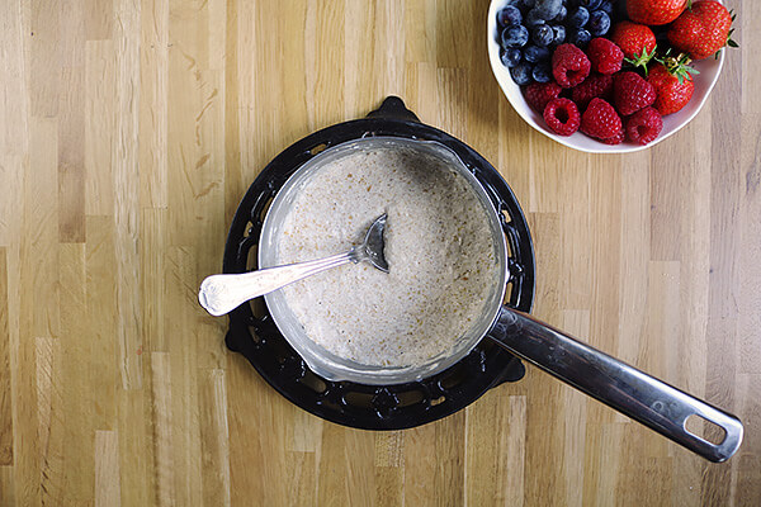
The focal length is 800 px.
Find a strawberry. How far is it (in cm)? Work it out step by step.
Location: (671, 86)
Endpoints: (669, 113), (674, 60)
Span in pixels = √((674 − 669)² + (113 − 60)²) = 53 px
Physical span ≈ 3.7 cm
Distance = focal length × physical span ÷ span in pixels = 800 × 3.7 ÷ 53 = 55.8 cm
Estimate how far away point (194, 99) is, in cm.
63.3
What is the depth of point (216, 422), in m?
0.633
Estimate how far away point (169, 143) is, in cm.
63.5
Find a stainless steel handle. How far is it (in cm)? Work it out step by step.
Location: (615, 383)
Endpoints: (496, 322), (737, 446)
Span in pixels = √((737 − 496)² + (446 − 322)²) = 271 px
Physical span ≈ 16.5 cm
Distance = focal length × physical span ÷ span in pixels = 800 × 16.5 ÷ 271 = 48.7 cm
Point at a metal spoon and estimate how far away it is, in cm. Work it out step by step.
Location: (282, 276)
Endpoints: (198, 299), (383, 243)
Span in pixels = √((383 − 198)² + (299 − 243)²) = 193 px
Physical span ≈ 11.9 cm
Distance = focal length × physical span ÷ span in pixels = 800 × 11.9 ÷ 193 = 49.3 cm
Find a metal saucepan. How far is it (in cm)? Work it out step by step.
Location: (502, 331)
Endpoints: (266, 217), (738, 445)
Span in pixels = √((738 − 266)² + (445 − 217)²) = 524 px
Physical span ≈ 32.3 cm
Distance = focal length × physical span ÷ span in pixels = 800 × 32.3 ÷ 524 = 49.3 cm
